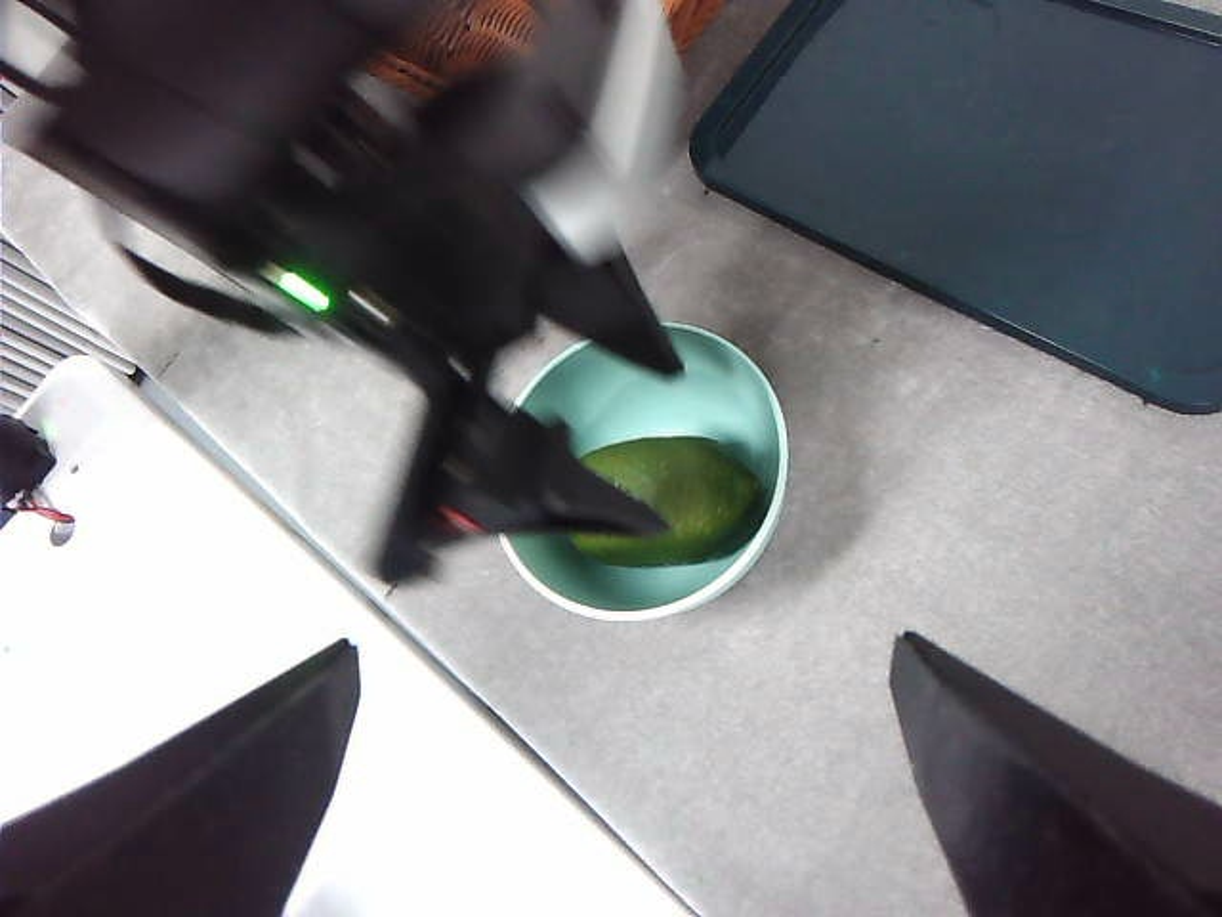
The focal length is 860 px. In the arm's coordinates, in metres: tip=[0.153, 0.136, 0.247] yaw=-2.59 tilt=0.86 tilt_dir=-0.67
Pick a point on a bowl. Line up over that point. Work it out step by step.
Bowl: at (736, 411)
Going straight down, the gripper lands at: (850, 775)
Gap right in the picture ≈ -0.028 m
Gap up in the picture ≈ 0.141 m
Picture right, in the arm's axes = (cos(yaw), sin(yaw)) = (cos(-2.59), sin(-2.59)) = (-0.852, -0.524)
Picture up, in the arm's axes = (-sin(yaw), cos(yaw)) = (0.524, -0.852)
Move = gap right · picture right + gap up · picture up = -0.028 · (-0.852, -0.524) + 0.141 · (0.524, -0.852) = (0.098, -0.105) m
Target = tip + move = (0.153, 0.136) + (0.098, -0.105) = (0.251, 0.031) m
Length of the move = √(0.098² + (-0.105)²) = 0.144 m
Lined up before the move (within 0.02 m)? 0.144 ≥ 0.02, so no
